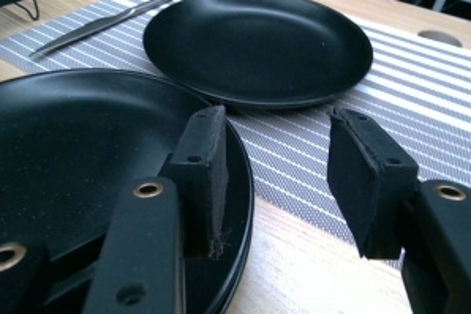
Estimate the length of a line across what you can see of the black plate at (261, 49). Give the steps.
Actual span ≈ 20.6 cm
Edge pixels: (144, 38), (372, 59)
Apparent span = √((372 − 144)² + (59 − 38)²) = 229 px
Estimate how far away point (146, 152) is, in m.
0.219
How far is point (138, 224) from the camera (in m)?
0.060
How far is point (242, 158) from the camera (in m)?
0.196
